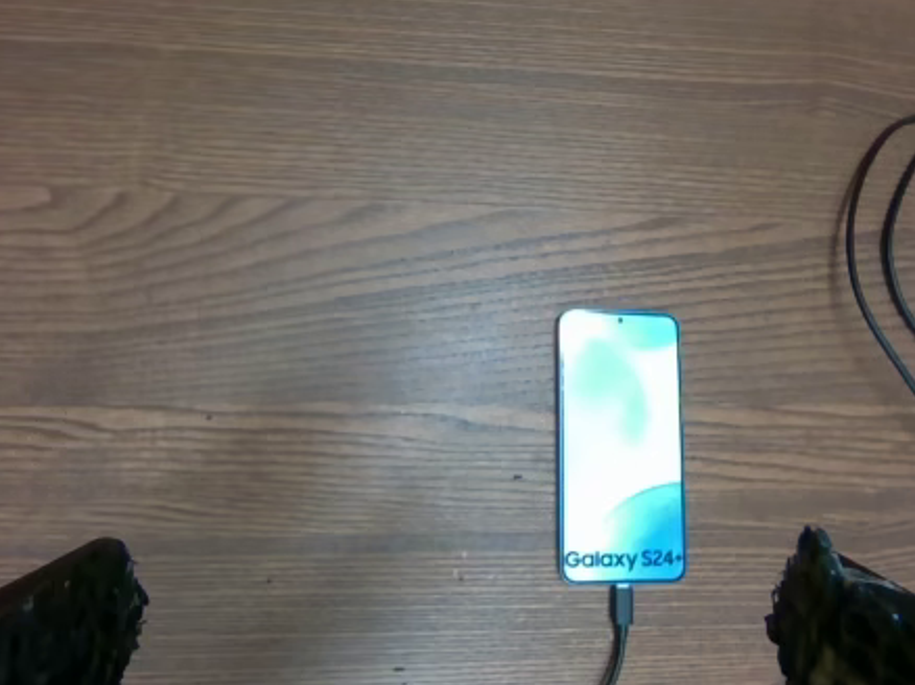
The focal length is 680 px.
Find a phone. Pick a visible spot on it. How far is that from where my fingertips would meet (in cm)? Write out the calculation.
Where the fingertips would meet: pixel (462, 579), depth ≈ 9.5 cm
Phone: pixel (619, 366), depth ≈ 40.8 cm
Forward = object depth - fingertip depth = 40.8 - 9.5 = 31.3 cm
Right of the fingertips ≈ 9.1 cm
Down from the fingertips ≈ -1.8 cm
Distance = √(forward² + right² + down²) = √(31.3² + 9.1² + (-1.8)²) = 32.6 cm
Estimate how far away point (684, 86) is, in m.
0.451
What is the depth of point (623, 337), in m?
0.411
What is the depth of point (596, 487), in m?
0.396
